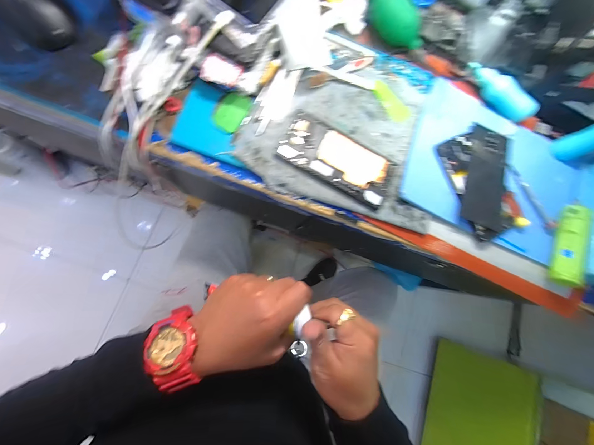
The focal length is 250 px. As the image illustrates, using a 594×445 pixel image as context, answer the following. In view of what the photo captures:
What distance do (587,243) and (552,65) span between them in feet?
0.883

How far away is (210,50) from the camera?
1.006 ft

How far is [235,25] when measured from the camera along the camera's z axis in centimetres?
29.3

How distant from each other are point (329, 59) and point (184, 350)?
41.5 centimetres

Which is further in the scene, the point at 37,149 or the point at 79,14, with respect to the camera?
the point at 37,149

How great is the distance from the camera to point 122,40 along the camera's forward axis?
1.081 ft

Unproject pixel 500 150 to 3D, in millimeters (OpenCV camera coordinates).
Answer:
(318, -113, 393)

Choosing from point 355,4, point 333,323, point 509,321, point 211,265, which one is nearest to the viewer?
point 333,323

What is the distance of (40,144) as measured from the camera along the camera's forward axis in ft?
2.761

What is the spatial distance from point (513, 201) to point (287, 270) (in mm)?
872

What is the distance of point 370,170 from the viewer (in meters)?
0.348

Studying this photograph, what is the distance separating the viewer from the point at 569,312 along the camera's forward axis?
40.1 centimetres

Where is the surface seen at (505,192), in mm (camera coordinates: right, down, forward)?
(317, -45, 380)

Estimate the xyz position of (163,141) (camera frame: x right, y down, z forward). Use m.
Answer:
(-0.172, -0.104, 0.324)

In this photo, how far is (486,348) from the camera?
1323 mm

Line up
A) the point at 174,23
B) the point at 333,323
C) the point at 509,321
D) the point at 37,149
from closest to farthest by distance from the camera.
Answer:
the point at 333,323, the point at 174,23, the point at 37,149, the point at 509,321

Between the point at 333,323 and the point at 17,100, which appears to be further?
the point at 17,100

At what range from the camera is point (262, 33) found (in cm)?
30.7

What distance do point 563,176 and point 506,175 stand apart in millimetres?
132

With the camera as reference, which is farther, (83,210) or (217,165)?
(83,210)

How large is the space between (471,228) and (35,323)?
6.661 feet

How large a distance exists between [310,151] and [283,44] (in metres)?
0.149

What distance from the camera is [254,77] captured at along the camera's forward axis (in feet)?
1.055
